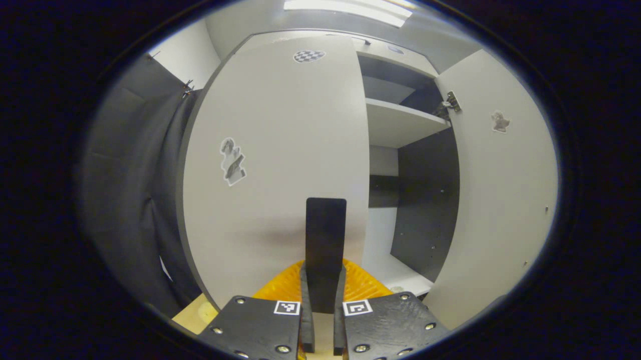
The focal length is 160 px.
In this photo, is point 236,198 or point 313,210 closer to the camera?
point 313,210

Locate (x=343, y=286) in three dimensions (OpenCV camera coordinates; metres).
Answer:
(0.015, 0.074, 0.082)

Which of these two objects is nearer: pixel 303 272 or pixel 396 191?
pixel 303 272

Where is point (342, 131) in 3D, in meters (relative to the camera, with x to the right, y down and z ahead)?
(0.028, -0.074, 0.186)

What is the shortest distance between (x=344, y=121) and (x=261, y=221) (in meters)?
0.172

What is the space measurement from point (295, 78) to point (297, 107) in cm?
6.0

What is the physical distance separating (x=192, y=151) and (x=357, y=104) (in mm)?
233

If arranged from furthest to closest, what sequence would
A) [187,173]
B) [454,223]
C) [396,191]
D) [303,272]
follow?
1. [396,191]
2. [454,223]
3. [187,173]
4. [303,272]

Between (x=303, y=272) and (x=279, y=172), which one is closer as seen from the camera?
(x=303, y=272)

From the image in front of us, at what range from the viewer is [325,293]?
9.8 cm

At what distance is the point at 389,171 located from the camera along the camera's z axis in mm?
450

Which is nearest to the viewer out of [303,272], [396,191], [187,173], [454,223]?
[303,272]

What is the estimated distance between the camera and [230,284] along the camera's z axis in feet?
0.548

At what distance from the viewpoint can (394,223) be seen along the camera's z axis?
461mm

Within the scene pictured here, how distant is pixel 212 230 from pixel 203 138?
0.445ft

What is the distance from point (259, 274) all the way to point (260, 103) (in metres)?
0.254

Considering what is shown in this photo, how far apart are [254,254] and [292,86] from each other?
25.5 cm

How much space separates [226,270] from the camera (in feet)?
0.547

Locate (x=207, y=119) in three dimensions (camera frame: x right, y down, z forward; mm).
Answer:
(-148, -97, 158)

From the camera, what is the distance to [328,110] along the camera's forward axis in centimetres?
18.4

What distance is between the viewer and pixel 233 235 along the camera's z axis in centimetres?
16.9

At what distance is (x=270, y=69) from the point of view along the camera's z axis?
17.1 cm

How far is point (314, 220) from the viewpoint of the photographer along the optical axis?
11.0 centimetres
